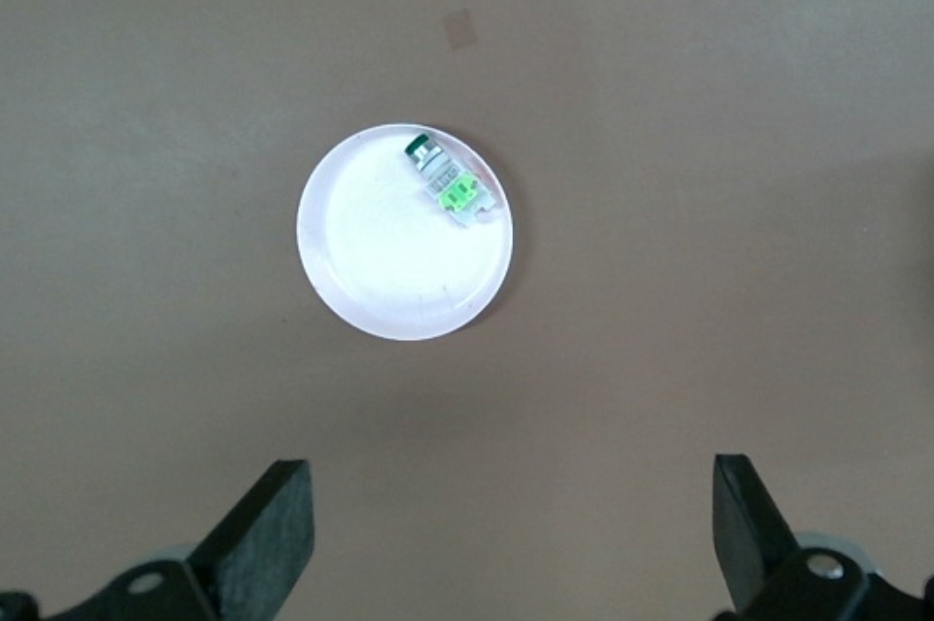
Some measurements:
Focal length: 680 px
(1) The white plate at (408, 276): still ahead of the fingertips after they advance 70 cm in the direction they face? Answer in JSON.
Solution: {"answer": false}
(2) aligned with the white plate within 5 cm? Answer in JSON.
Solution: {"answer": false}
